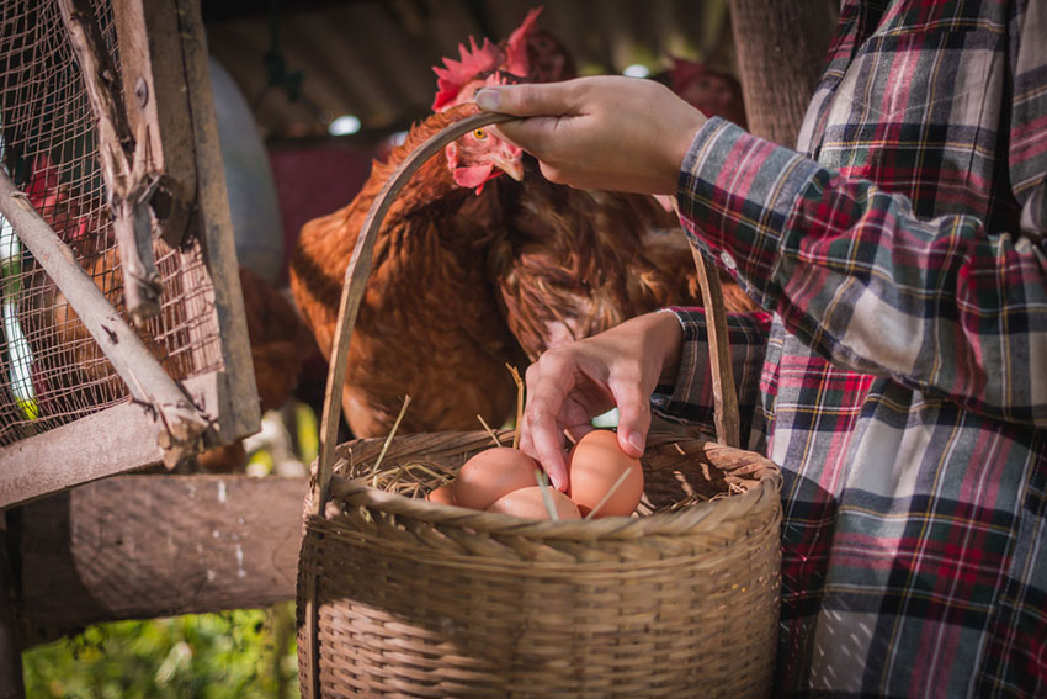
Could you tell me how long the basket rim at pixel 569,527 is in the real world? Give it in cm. 23.7cm
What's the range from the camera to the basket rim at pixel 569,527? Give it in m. 0.532m
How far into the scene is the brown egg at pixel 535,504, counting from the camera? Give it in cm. 65.3cm
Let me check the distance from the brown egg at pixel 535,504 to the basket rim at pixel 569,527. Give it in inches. 4.8in
